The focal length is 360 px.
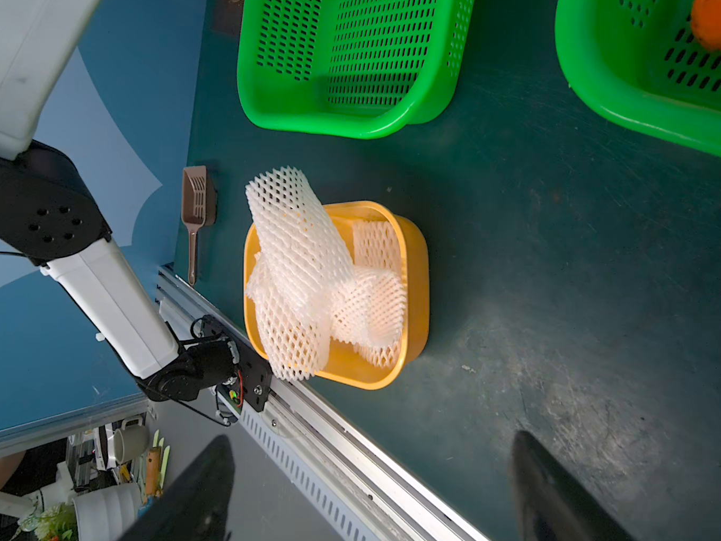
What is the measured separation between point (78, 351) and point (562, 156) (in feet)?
2.869

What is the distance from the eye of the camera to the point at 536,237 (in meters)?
0.300

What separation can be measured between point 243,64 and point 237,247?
0.277 m

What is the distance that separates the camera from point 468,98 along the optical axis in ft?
1.095

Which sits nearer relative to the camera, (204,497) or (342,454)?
(204,497)

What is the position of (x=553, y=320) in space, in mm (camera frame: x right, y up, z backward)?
(159, -38, -294)

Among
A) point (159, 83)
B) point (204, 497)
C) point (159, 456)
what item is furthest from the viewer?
point (159, 456)

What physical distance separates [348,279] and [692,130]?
240 mm

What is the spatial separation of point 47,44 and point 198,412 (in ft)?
1.924

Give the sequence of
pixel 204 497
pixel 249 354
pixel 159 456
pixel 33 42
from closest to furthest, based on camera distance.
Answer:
pixel 204 497
pixel 33 42
pixel 249 354
pixel 159 456

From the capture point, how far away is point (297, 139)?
49.3 cm

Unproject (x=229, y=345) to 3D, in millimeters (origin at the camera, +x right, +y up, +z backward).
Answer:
(-211, -111, -581)

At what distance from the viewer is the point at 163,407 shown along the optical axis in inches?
31.32

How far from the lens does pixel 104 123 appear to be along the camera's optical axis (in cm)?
62.5

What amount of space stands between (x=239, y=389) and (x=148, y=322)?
19.6 centimetres

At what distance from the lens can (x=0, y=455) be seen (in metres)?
0.655

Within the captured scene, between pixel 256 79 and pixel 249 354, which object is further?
pixel 249 354

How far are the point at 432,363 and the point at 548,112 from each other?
0.782ft

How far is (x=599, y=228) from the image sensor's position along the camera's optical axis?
0.272m

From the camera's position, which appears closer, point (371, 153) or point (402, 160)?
point (402, 160)

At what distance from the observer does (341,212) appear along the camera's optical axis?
1.228 ft

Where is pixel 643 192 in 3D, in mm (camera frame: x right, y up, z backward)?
(205, 53, -254)

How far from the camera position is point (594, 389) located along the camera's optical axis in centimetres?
27.9
